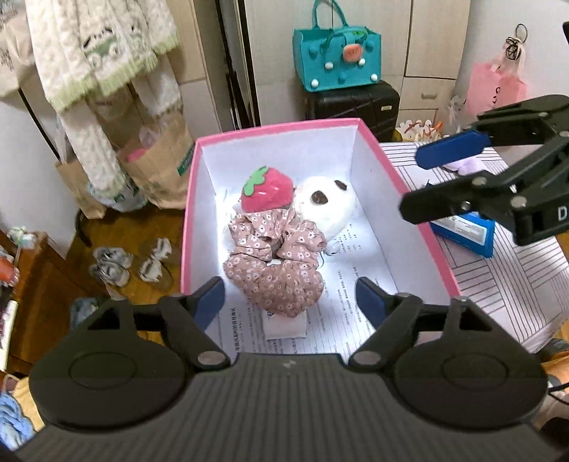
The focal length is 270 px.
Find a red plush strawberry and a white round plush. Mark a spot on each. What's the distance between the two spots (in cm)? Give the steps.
Red plush strawberry: pixel (267, 189), depth: about 27.8 cm
White round plush: pixel (325, 206), depth: about 27.9 cm
Offset in the image plane: about 6.4 cm
Depth offset = 27.9 - 27.8 = 0.1 cm
Distance = sqrt(offset in the image plane^2 + depth offset^2) = sqrt(6.4^2 + 0.1^2) = 6.4 cm
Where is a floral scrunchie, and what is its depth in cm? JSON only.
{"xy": [275, 263], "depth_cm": 24.9}
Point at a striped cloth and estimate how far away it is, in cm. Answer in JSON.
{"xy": [504, 284], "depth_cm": 26.2}
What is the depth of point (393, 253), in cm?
27.1
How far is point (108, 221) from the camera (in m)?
1.22
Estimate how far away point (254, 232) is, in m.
0.24
